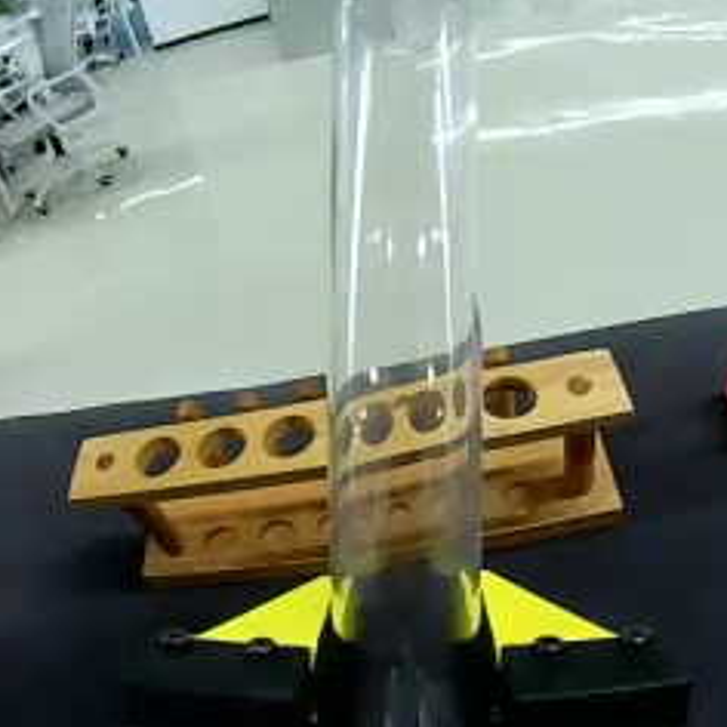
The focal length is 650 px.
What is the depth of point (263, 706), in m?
0.074
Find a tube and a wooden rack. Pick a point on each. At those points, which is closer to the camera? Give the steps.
Tube: at (408, 488), depth ≈ 10.1 cm
Wooden rack: at (201, 466), depth ≈ 24.9 cm
Compare the depths: 10.1 < 24.9
Closer to the camera: tube
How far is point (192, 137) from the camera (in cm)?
289.2
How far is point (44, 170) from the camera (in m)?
2.797
